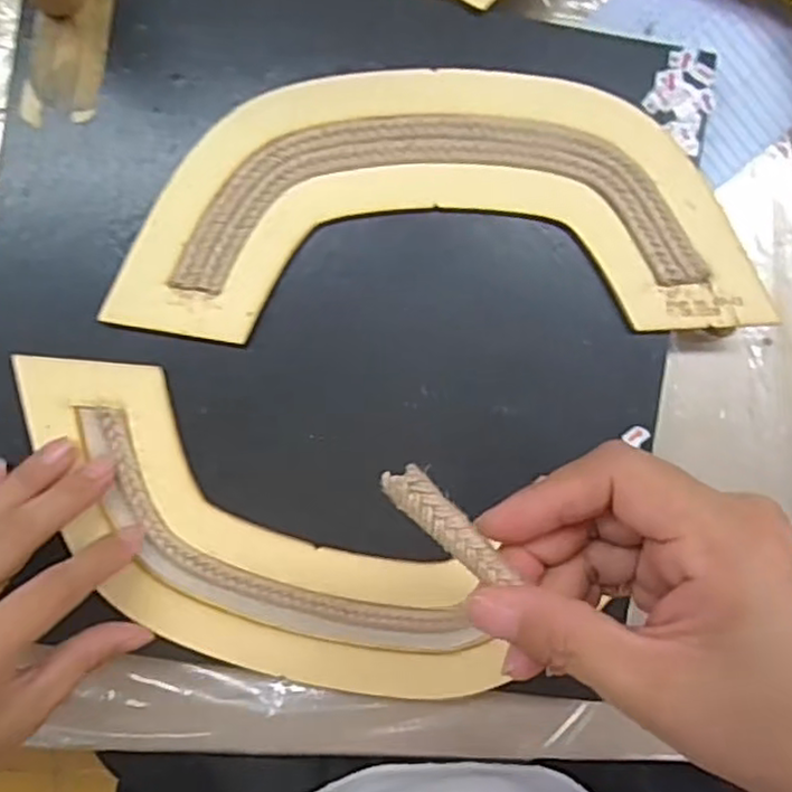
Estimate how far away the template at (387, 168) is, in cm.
32.7
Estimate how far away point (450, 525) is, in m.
0.211
